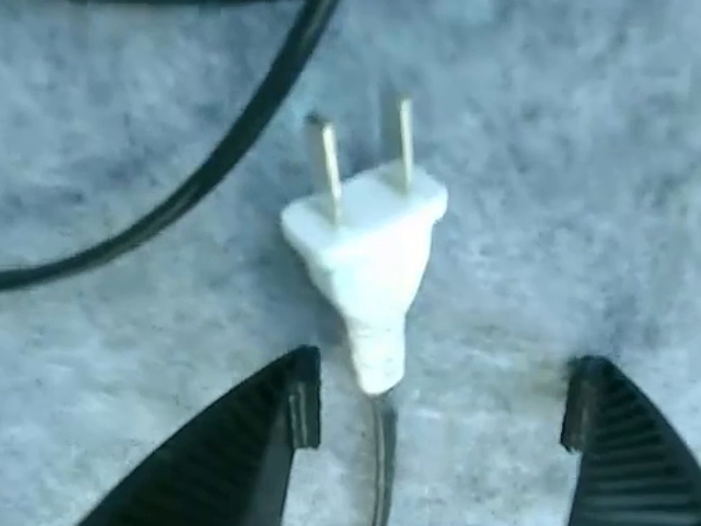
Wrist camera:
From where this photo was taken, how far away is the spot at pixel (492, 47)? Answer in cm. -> 9.3 cm
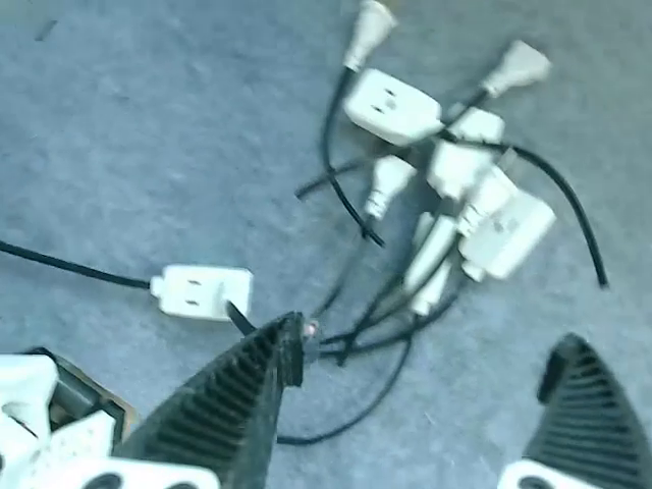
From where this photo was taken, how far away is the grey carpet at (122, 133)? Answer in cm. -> 29.2 cm
